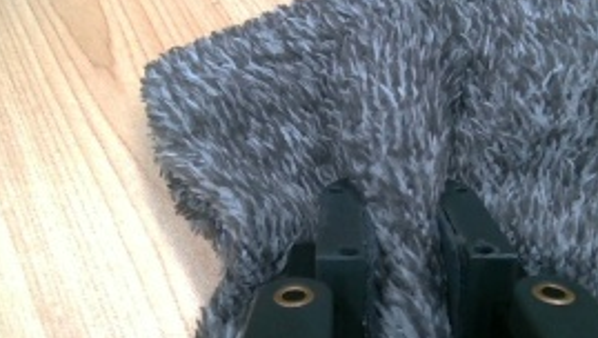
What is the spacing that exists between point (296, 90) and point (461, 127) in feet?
0.127

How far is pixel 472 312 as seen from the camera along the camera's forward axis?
71 mm

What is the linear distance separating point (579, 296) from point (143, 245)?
96mm

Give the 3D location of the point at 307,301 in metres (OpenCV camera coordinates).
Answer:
(0.001, 0.018, 0.066)

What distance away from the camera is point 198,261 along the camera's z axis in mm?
115

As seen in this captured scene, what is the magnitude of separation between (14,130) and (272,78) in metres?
0.076

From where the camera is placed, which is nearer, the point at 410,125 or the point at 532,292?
the point at 532,292

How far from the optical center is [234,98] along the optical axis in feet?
0.373

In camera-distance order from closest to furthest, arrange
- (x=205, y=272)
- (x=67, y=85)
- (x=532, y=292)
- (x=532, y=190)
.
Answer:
(x=532, y=292) → (x=532, y=190) → (x=205, y=272) → (x=67, y=85)

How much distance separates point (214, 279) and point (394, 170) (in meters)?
0.048

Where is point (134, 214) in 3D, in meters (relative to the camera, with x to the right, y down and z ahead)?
(-0.041, 0.012, 0.126)

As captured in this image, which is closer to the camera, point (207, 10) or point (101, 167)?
point (101, 167)

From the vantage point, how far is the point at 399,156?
3.58 inches

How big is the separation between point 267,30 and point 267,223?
57 millimetres

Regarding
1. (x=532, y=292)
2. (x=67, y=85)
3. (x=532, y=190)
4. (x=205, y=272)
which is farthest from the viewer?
(x=67, y=85)

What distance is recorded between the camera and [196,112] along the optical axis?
0.111 metres

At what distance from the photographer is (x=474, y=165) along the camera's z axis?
0.322ft

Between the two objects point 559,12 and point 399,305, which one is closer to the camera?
point 399,305

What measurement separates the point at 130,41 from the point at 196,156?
7.0cm

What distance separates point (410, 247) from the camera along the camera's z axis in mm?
82

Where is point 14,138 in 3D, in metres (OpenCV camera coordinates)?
(-0.076, -0.008, 0.139)

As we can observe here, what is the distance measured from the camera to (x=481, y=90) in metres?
0.108

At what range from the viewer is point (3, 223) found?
0.127m
